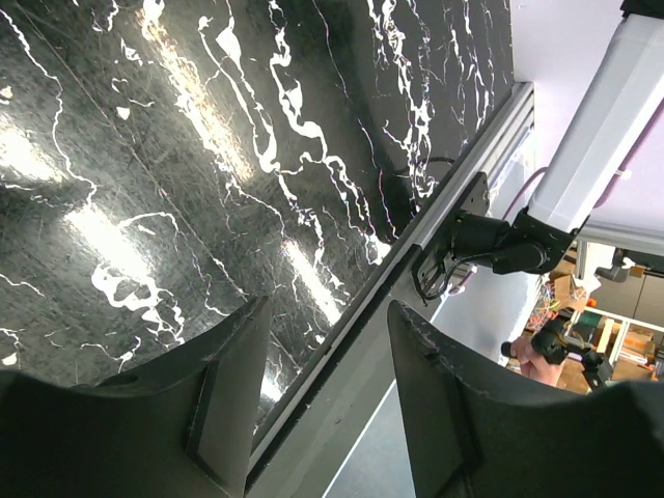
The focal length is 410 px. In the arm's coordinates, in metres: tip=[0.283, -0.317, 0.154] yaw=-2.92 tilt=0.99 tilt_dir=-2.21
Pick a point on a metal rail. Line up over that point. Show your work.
Metal rail: pixel (363, 311)
Where the gripper would land: (148, 238)
Offset right in the image ≈ 0.225 m
Offset up in the image ≈ -0.124 m
Image right, in the arm's axes = (cos(yaw), sin(yaw)) = (cos(-2.92), sin(-2.92)) = (-0.976, -0.220)
Image up, in the arm's axes = (-sin(yaw), cos(yaw)) = (0.220, -0.976)
Move = offset right × image right + offset up × image up = 0.225 × (-0.976, -0.220) + (-0.124) × (0.220, -0.976) = (-0.247, 0.072) m
Goal = tip + move = (0.283, -0.317) + (-0.247, 0.072) = (0.036, -0.245) m
Distance to move = √((-0.247)² + 0.072²) = 0.257 m
Already lined up (within 0.02 m)? 0.257 ≥ 0.02, so no
